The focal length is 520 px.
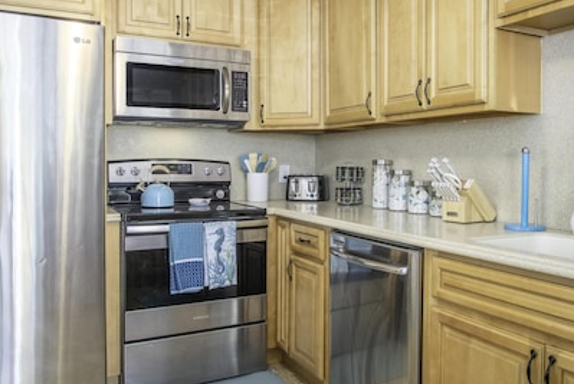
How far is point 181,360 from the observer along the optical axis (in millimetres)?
2678

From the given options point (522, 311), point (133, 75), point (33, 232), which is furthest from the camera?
point (133, 75)

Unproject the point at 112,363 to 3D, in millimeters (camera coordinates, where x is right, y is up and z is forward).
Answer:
(-851, -836, 2602)

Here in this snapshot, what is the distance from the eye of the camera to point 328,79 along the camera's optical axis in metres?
3.00

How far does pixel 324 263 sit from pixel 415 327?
2.25ft

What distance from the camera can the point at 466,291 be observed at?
1.66 metres

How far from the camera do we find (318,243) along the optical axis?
8.21 ft

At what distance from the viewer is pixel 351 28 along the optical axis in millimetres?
2761

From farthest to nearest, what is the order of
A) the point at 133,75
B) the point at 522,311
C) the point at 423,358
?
the point at 133,75
the point at 423,358
the point at 522,311

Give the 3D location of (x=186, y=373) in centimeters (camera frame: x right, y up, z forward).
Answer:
(-51, -92, 269)

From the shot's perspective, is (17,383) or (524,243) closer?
(524,243)

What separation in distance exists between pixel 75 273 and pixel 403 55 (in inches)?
69.9

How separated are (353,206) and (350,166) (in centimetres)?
37

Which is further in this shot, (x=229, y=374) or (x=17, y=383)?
(x=229, y=374)

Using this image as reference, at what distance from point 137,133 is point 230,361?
1.43 metres

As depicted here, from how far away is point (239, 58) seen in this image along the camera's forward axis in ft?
10.0

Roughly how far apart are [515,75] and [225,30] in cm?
171

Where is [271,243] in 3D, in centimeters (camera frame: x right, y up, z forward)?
(-9, -29, 291)

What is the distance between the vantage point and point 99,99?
2.33 meters

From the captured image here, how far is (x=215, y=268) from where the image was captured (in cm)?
268

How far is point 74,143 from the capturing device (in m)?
2.27

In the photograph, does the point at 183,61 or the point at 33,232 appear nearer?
the point at 33,232

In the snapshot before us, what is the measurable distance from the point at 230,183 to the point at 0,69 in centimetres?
156
